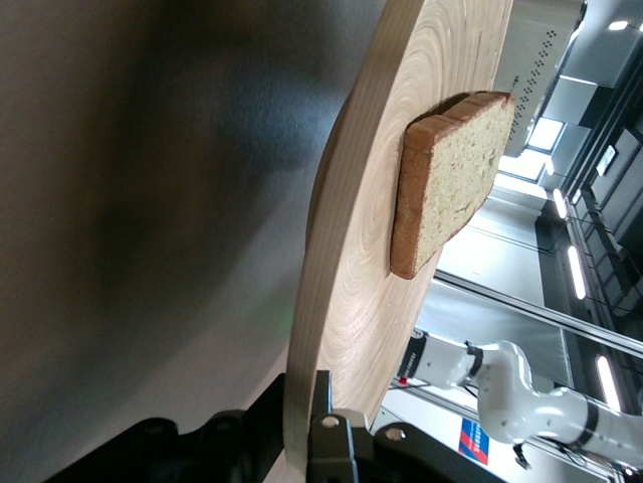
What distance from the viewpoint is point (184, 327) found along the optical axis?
0.17 meters

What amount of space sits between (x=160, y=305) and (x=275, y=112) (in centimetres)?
10.0

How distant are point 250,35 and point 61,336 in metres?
0.12

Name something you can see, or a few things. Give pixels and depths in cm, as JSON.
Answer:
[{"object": "bread", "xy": [447, 181], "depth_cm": 17.9}]

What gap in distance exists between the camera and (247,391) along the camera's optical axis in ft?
0.93

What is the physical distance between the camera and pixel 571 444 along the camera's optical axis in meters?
0.80

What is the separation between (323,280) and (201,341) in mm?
101

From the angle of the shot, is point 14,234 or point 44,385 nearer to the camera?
point 14,234

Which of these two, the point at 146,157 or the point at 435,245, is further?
the point at 435,245

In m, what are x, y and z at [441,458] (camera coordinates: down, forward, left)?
(0.054, 0.098, -0.030)

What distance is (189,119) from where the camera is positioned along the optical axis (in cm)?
12.8

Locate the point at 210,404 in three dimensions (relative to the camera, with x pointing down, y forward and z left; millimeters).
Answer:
(91, 224, 66)

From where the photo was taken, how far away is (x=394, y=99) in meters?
0.12

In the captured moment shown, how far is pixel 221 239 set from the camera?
0.17 metres

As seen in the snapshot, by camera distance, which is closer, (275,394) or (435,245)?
(275,394)

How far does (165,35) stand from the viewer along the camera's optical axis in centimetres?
10.7

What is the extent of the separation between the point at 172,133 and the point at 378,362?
18.7cm

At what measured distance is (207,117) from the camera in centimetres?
13.6
